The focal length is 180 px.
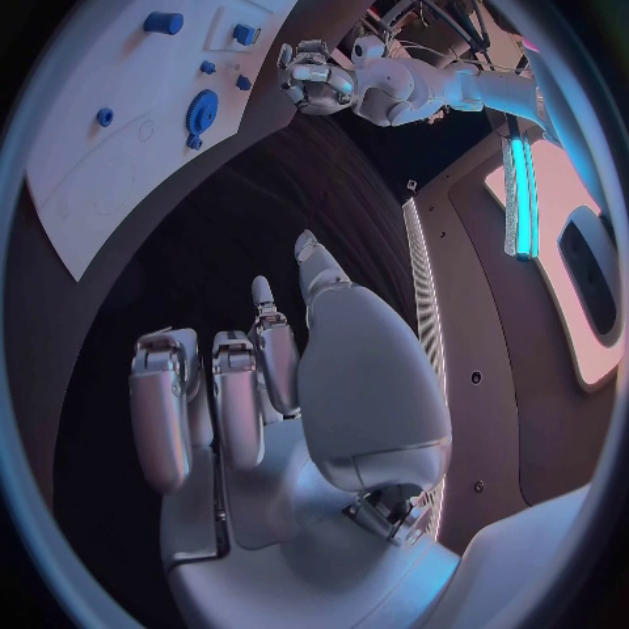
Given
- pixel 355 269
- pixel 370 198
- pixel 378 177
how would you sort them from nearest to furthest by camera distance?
pixel 355 269 → pixel 370 198 → pixel 378 177

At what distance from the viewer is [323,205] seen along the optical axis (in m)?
1.122

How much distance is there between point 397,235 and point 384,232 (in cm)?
42.1

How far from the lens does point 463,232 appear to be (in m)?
1.467

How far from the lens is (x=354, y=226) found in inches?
51.72

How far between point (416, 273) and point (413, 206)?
4.138 feet

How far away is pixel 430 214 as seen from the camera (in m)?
2.018

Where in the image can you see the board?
(79, 172)

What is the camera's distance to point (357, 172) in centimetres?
173.5

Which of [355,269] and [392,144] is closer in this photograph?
[355,269]

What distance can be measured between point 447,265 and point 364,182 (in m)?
1.190

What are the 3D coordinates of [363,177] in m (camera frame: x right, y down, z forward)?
(0.645, -1.314, 1.813)

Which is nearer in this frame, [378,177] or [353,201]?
[353,201]

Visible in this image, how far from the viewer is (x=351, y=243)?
3.995ft

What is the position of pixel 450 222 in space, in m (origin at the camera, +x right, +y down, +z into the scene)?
(1.744, -0.922, 1.669)

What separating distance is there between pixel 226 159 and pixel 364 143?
2685 mm

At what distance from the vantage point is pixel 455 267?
1449mm

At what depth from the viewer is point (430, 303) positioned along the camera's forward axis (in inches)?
61.51
